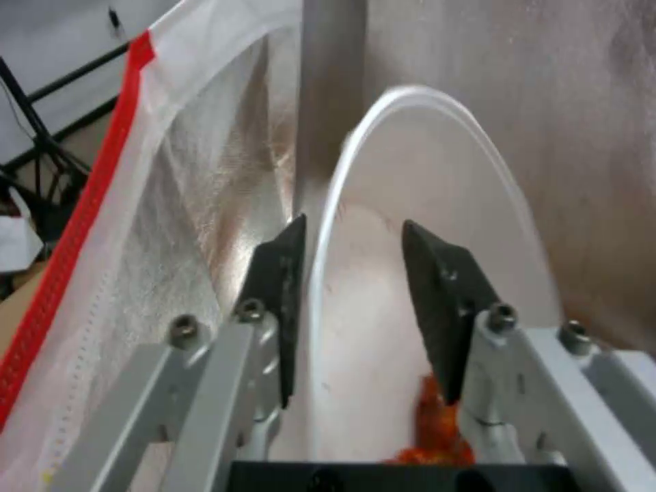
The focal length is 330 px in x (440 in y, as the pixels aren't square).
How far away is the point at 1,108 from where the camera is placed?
2.010m

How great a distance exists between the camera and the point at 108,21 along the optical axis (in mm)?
2263

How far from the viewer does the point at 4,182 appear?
171.7 cm

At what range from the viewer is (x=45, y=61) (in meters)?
2.071

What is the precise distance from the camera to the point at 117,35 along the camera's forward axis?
2.328m

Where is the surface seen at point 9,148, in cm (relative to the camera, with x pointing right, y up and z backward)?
(-203.8, 47.9, -209.2)

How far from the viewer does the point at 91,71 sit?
2.241 meters

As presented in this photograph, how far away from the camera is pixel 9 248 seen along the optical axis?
4.242ft

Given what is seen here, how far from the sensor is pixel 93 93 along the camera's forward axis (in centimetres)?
228.6

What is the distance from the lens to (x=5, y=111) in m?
2.023

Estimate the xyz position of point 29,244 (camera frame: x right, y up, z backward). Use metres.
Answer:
(-1.227, 0.011, -1.345)

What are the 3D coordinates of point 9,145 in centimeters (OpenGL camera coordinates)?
(-203.3, 49.4, -208.7)
